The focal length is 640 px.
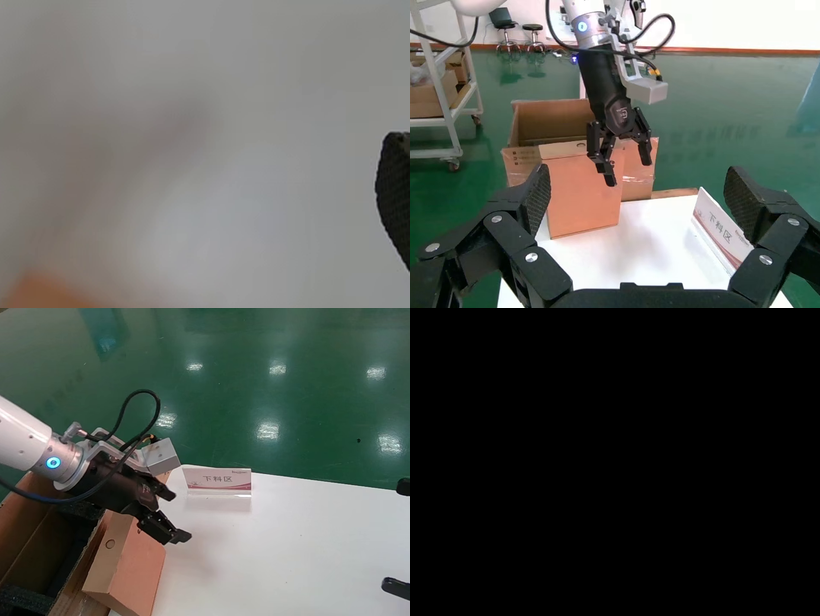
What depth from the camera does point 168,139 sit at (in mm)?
338

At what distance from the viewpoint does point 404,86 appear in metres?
0.363

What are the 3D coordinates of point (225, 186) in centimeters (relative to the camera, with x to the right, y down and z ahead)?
(1.0, 1.7, 34.7)

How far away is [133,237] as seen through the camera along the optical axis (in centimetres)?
33.8

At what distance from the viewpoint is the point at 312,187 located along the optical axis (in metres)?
0.356

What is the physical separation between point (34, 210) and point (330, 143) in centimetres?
16.3

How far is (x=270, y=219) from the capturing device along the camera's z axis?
35.4cm

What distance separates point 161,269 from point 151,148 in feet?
0.213

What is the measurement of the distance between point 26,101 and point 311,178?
0.520ft

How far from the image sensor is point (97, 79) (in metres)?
0.329

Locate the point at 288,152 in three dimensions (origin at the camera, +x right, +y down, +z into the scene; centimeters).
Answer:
(4.3, -0.1, 35.2)

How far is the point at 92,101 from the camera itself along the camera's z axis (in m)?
0.329

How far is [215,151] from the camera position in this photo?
344mm

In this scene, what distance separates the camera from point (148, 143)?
1.103ft

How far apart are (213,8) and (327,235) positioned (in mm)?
139

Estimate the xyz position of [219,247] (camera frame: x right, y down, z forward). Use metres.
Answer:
(0.007, 0.050, 0.349)

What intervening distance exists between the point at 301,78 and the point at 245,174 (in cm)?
6.0

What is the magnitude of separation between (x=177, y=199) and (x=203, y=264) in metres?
0.039
